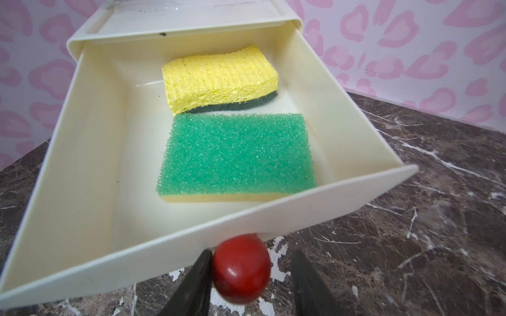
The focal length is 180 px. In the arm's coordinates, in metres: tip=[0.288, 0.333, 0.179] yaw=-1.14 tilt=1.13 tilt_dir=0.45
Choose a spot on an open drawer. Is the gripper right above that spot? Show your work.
Open drawer: pixel (82, 153)
Where the gripper would land: (252, 259)
Error right in the image ≈ -0.114 m
Error up in the image ≈ 0.056 m
Image right, in the arm's axes = (cos(yaw), sin(yaw)) = (cos(-1.14), sin(-1.14)) = (0.418, -0.909)
Image up, in the arm's axes = (-sin(yaw), cos(yaw)) = (0.909, 0.418)
Move = error right · image right + error up · image up = -0.114 · (0.418, -0.909) + 0.056 · (0.909, 0.418) = (0.003, 0.127) m
Target = tip + move = (0.288, 0.333) + (0.003, 0.127) = (0.291, 0.460) m
Distance to move = √(0.003² + 0.127²) = 0.127 m
Lined up (within 0.02 m)? 0.127 ≥ 0.02, so no
